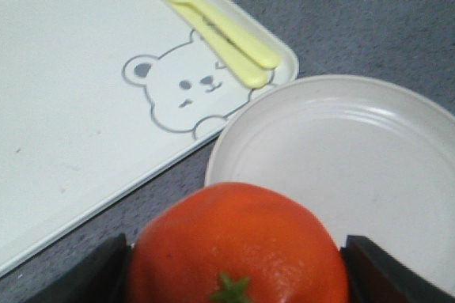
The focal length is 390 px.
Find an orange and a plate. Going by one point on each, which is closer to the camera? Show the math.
Orange: at (237, 284), depth ≈ 8.5 cm
Plate: at (390, 170), depth ≈ 28.2 cm
Compare the depths: 8.5 < 28.2
Closer: orange
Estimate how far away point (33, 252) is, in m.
0.227
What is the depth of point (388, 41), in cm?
36.4
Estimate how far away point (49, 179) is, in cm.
25.9
